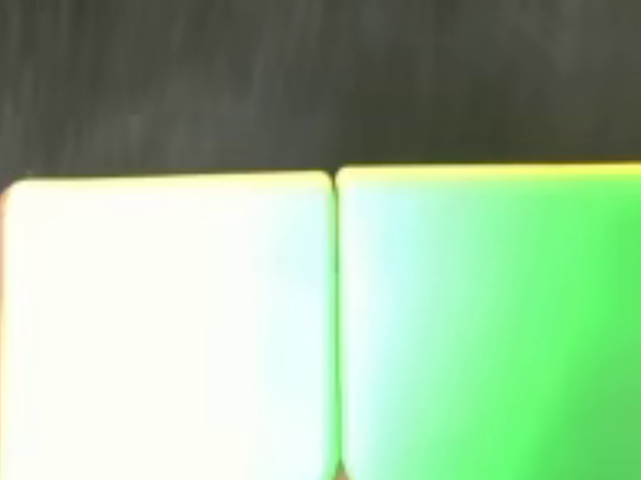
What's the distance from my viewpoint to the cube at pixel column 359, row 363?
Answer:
8.1 centimetres.
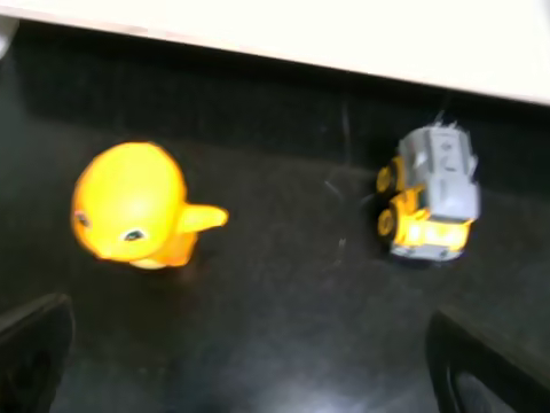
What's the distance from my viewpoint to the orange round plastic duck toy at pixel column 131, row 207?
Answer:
18.8 centimetres.
